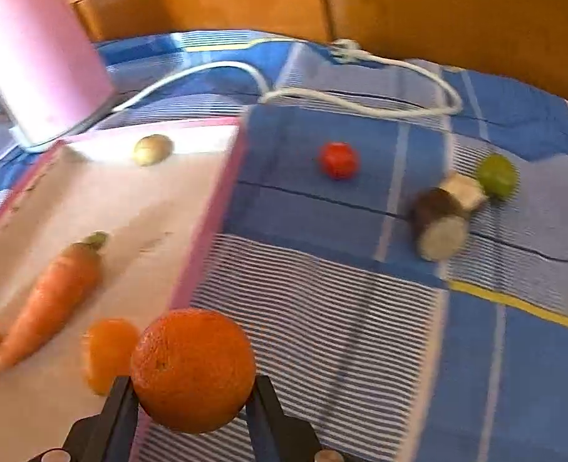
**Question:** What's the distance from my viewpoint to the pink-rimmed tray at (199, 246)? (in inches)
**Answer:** Maybe 8.2in.

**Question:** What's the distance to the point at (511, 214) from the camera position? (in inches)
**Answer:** Estimated at 9.6in.

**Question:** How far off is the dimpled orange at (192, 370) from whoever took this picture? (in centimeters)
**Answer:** I'd estimate 9.5cm.

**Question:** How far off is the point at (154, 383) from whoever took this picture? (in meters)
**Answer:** Estimated at 0.094m.

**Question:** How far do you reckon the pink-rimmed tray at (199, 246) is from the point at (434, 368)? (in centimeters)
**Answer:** My estimate is 14.1cm.

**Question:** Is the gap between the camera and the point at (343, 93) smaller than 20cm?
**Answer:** no

